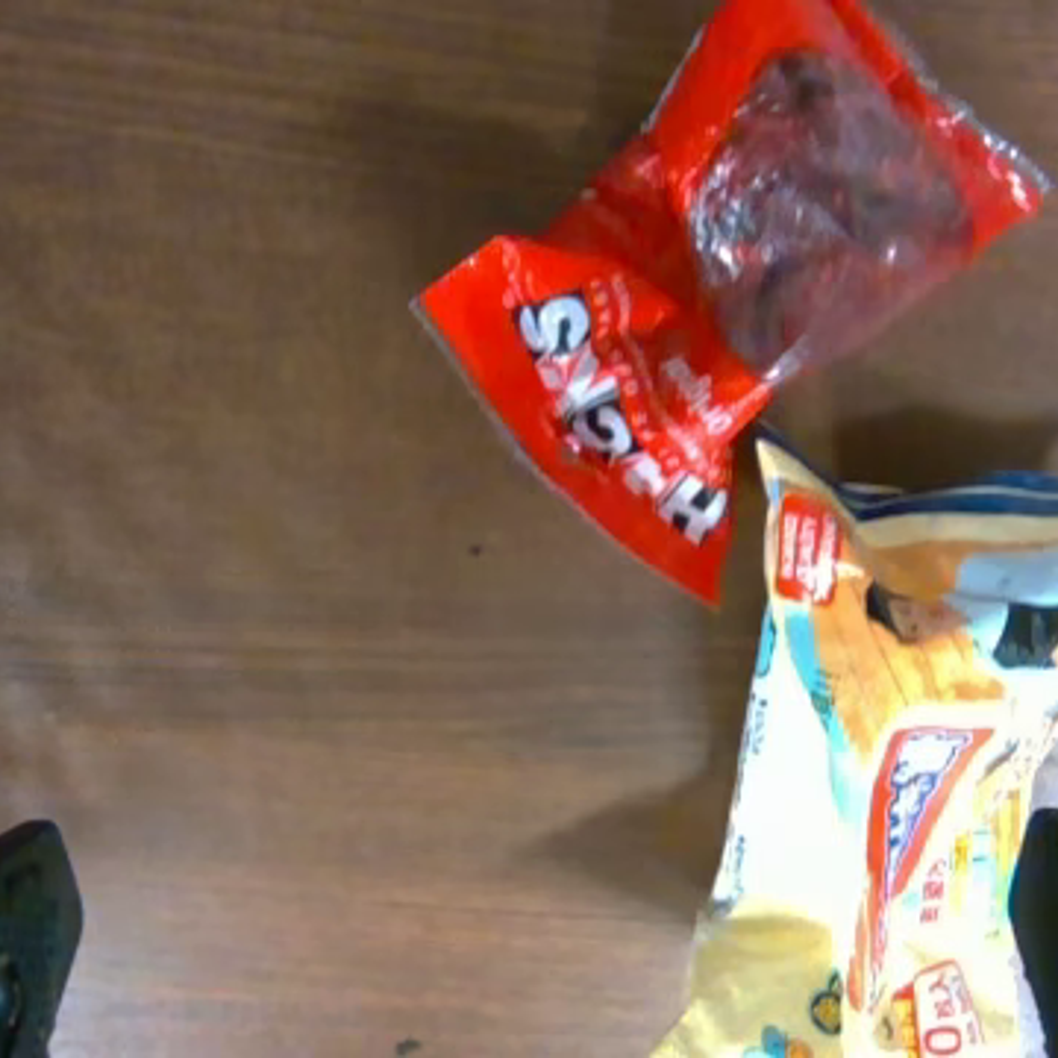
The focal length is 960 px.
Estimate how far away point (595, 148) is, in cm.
27.5
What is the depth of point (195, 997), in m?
0.322
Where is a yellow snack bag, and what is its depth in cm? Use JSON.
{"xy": [956, 592], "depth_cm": 24.6}
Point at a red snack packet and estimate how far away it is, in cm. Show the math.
Pixel: (815, 186)
Edges: (545, 471), (918, 68)
Size in the image = sqrt((918 - 545)^2 + (471 - 68)^2) = 549 px
Actual size: about 14.0 cm
Depth = focal length * actual size / size in the image = 960 * 14.0 / 549 = 24.5 cm
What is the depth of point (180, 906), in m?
0.316
